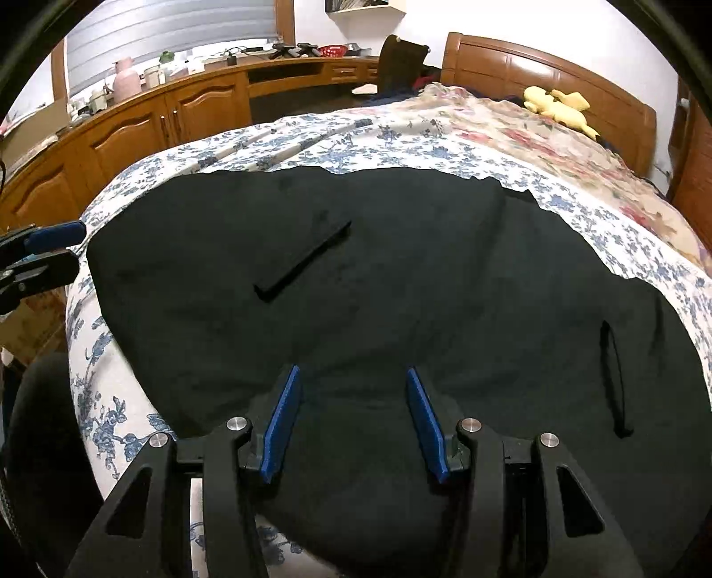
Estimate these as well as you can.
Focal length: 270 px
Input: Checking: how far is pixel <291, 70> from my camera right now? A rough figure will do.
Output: 100 cm
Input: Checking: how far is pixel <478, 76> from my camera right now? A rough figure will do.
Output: 112 cm
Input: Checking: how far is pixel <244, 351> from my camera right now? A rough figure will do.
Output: 15 cm
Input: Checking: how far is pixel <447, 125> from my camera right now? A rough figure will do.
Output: 65 cm
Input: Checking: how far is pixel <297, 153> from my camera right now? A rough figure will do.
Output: 43 cm
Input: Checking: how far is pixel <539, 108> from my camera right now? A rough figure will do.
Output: 92 cm
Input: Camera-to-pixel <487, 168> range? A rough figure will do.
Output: 43 cm
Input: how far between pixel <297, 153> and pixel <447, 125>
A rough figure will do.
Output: 47 cm
